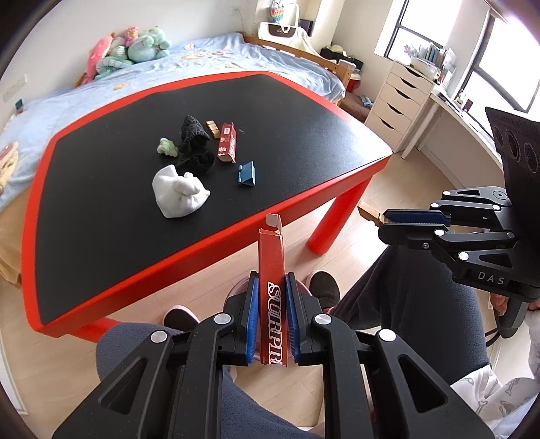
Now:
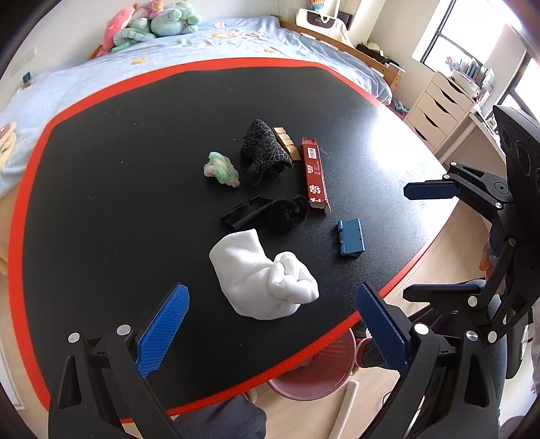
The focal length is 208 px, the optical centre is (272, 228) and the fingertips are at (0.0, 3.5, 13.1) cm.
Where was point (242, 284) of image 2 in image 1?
[164, 193]
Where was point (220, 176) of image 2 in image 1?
[165, 151]
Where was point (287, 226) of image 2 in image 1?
[200, 169]
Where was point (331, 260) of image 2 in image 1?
[235, 190]
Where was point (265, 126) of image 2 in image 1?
[192, 118]
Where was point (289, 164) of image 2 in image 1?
[206, 137]
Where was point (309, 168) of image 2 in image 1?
[222, 139]
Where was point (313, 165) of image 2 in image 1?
[225, 137]
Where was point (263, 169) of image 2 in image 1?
[188, 141]
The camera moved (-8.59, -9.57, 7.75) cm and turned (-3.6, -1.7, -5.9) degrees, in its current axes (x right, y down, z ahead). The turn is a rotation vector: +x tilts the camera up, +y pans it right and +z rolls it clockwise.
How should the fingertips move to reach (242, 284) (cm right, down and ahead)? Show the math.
In image 1: (164, 193)
Lens distortion: too large to triangulate
Estimated depth ≈ 12.0 cm
Right of the camera = (x − centre x) × depth / focal length = (242 − 272) × 12.0 / 208 = -1.7 cm
Down from the camera = (y − centre y) × depth / focal length = (284 − 228) × 12.0 / 208 = 3.2 cm
From the fingertips = (right, down, depth) − fingertips = (-1.7, 3.2, 12.0) − (0.0, 3.5, 13.1) = (-1.7, -0.3, -1.1) cm
Between the fingers? yes
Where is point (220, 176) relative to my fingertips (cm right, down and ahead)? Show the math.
In image 1: (165, 151)
Lens distortion: too large to triangulate
Estimated depth ≈ 16.9 cm
Right of the camera ≈ -4.4 cm
Down from the camera ≈ -4.4 cm
From the fingertips = (right, down, depth) − fingertips = (-4.4, -4.4, 16.9) − (0.0, 3.5, 13.1) = (-4.4, -7.9, 3.8) cm
Between the fingers? no
